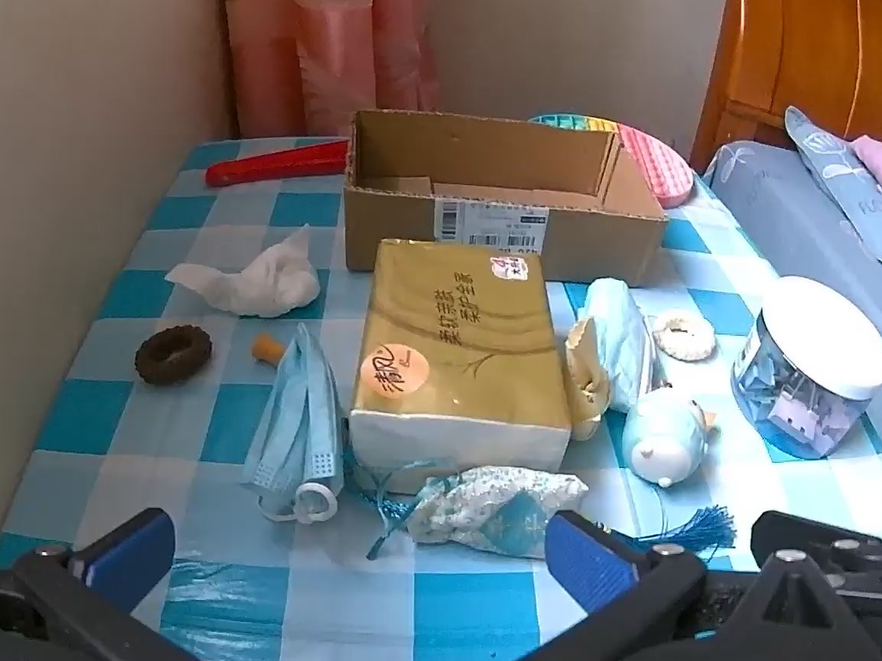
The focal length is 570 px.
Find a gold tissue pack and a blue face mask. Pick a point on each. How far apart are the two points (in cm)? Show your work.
Gold tissue pack: at (458, 381), depth ≈ 24.1 cm
Blue face mask: at (292, 467), depth ≈ 23.5 cm
Offset across the image ≈ 7.9 cm
Depth offset = 24.1 − 23.5 = 0.6 cm
Distance = √(offset across the image² + depth offset²) = √(7.9² + 0.6²) = 7.9 cm
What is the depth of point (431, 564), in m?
0.246
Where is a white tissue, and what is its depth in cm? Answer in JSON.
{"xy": [280, 281], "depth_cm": 35.0}
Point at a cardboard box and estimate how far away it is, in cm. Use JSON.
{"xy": [488, 174], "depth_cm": 45.8}
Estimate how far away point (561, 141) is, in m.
0.429
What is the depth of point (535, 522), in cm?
23.0
